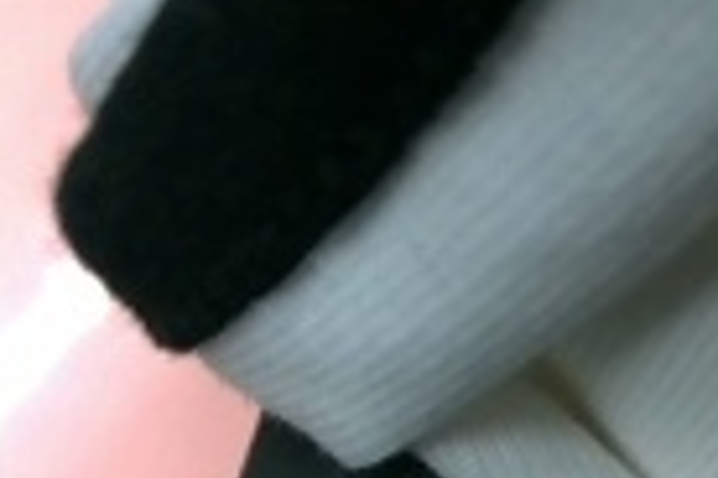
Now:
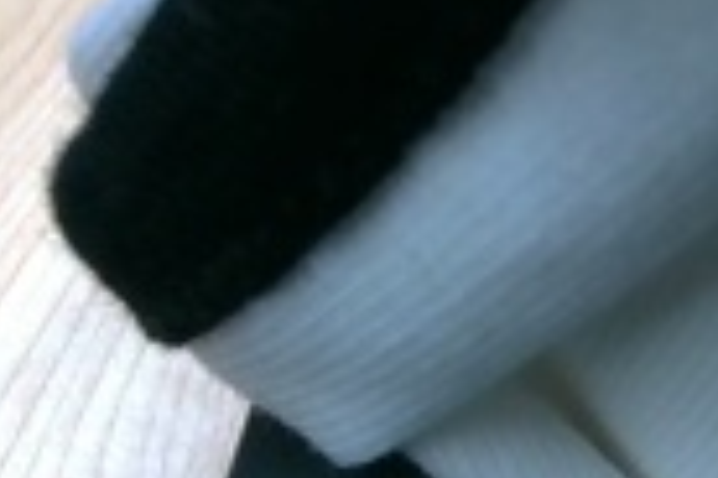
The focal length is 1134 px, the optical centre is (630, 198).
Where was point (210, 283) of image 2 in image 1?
on the gripper
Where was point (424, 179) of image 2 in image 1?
moved
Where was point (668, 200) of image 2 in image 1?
moved
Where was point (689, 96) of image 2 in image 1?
moved
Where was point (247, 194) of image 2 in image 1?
on the gripper
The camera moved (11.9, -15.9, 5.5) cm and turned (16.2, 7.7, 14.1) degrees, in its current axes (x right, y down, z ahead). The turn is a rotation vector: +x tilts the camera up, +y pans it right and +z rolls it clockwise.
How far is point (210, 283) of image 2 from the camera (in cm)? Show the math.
Same point in image 1: it moves with the camera, so can't triangulate
Estimated depth ~ 6.0 cm
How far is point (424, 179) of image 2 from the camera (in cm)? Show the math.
Same point in image 1: it moved, so can't triangulate
Estimated depth ~ 5.5 cm
